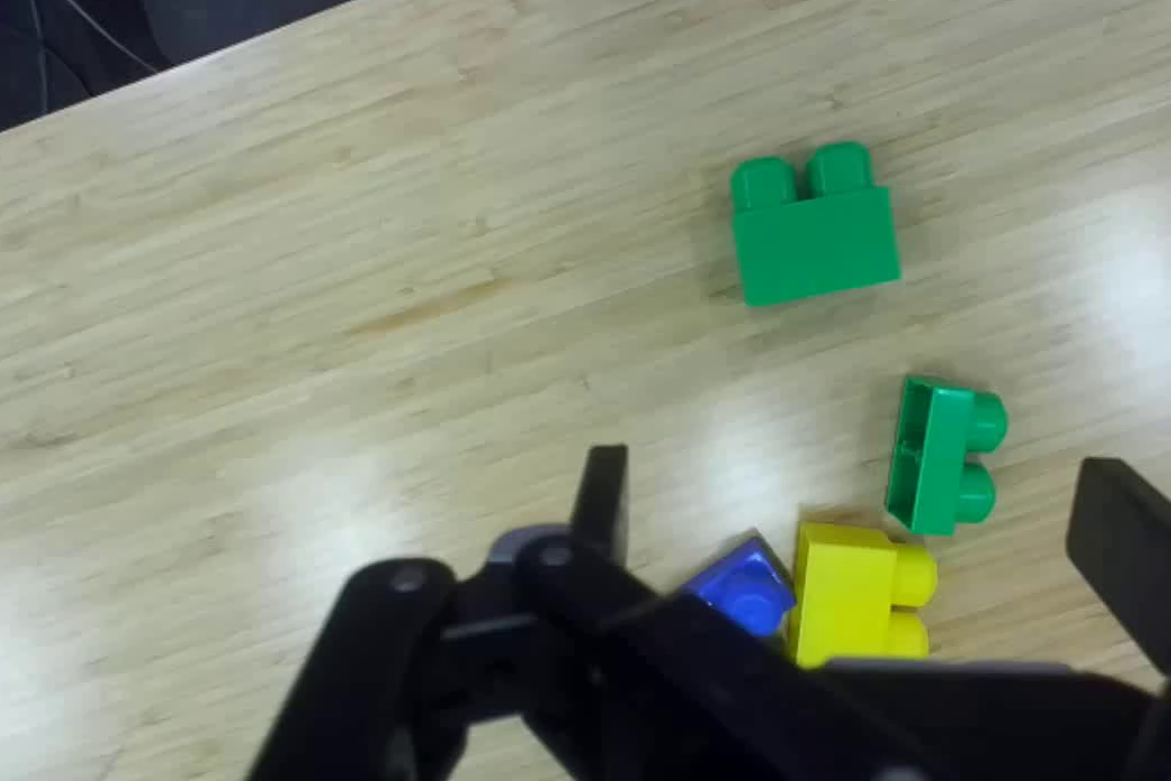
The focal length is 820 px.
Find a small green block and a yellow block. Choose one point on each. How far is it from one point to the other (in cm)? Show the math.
Small green block: at (815, 241), depth ≈ 32.6 cm
Yellow block: at (860, 572), depth ≈ 35.1 cm
Offset in the image plane ≈ 13.9 cm
Depth offset = 35.1 - 32.6 = 2.5 cm
Straight-line distance = sqrt(offset in the image plane^2 + depth offset^2) = sqrt(13.9^2 + 2.5^2) = 14.1 cm
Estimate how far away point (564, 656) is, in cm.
11.1
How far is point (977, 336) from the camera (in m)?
0.365
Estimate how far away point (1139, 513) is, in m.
0.137
